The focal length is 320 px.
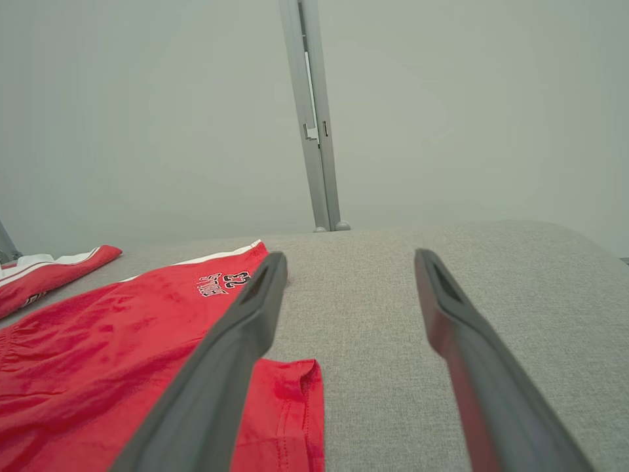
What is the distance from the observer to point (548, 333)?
0.27 m

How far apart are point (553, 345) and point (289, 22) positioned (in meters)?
0.70

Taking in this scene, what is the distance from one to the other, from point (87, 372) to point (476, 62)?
0.79 m

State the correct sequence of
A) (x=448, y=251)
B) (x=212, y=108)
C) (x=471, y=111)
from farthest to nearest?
1. (x=212, y=108)
2. (x=471, y=111)
3. (x=448, y=251)

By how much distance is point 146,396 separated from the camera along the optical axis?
0.882ft

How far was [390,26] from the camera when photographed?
2.058 ft

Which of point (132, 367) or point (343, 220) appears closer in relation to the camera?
point (132, 367)

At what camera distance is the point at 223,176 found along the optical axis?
0.81 metres

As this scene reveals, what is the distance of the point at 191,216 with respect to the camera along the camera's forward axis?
872mm

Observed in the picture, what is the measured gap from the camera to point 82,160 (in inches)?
33.45

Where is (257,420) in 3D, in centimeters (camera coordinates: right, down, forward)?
(-3.8, 12.4, 22.0)

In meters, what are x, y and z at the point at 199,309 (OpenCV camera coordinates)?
(-0.119, 0.077, 0.349)

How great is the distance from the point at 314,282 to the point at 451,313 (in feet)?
1.01

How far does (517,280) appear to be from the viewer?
33.7 cm

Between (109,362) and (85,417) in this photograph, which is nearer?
(85,417)

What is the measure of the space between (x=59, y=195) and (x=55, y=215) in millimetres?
69

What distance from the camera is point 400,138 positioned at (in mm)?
720

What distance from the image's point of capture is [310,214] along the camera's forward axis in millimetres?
820

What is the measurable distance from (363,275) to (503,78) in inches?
22.12

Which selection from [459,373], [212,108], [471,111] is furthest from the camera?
[212,108]

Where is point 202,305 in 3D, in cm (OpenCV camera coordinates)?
(-11.7, 7.4, 35.2)

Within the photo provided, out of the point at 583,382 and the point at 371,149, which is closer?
the point at 583,382

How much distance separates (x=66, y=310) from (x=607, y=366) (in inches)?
20.07
